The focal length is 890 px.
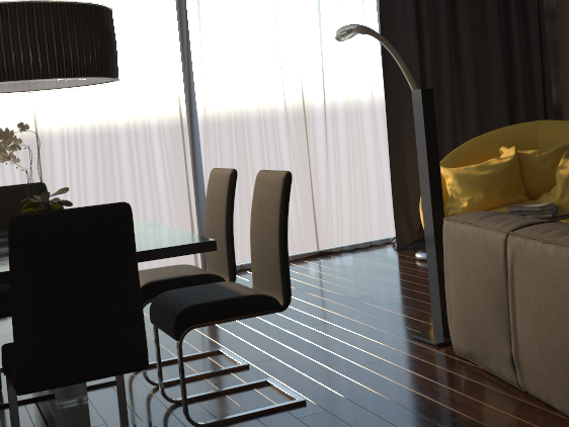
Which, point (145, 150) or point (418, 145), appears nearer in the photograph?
point (418, 145)

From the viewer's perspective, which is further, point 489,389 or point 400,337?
point 400,337

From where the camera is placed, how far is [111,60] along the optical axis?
3.72m

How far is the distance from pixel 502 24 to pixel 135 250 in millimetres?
6010

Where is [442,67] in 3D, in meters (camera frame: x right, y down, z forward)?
(1.39, -1.28, 7.68)

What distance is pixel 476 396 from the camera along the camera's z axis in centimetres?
361

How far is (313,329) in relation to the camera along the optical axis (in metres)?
5.04

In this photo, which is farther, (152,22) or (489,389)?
(152,22)

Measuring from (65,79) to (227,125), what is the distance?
3674 millimetres

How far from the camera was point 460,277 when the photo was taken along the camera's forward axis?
12.9ft

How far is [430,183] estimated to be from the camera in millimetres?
4417

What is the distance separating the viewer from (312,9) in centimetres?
745

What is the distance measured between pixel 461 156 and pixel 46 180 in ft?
9.92

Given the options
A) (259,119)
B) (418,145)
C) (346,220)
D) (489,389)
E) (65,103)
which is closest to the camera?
(489,389)

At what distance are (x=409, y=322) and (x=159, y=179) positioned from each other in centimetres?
271

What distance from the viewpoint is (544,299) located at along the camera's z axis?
3.18m

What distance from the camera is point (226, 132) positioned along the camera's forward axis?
7.15 m

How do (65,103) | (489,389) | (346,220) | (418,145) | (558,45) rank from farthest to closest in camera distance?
(558,45)
(346,220)
(65,103)
(418,145)
(489,389)

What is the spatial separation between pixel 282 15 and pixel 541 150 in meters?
2.50

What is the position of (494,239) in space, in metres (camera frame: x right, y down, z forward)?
(0.85, 0.11, 3.59)

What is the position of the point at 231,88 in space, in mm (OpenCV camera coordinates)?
(-427, -1011, 7183)

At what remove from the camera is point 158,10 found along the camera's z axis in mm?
6861

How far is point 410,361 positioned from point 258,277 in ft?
2.77
